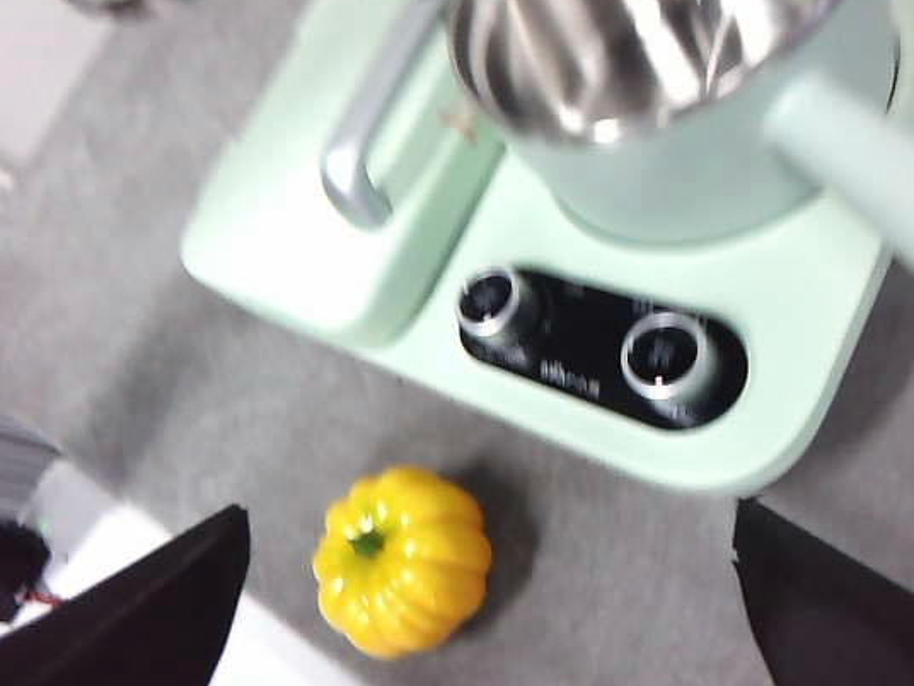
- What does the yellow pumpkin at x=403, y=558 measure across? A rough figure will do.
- 8 cm.
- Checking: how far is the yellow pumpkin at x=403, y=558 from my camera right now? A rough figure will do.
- 33 cm.
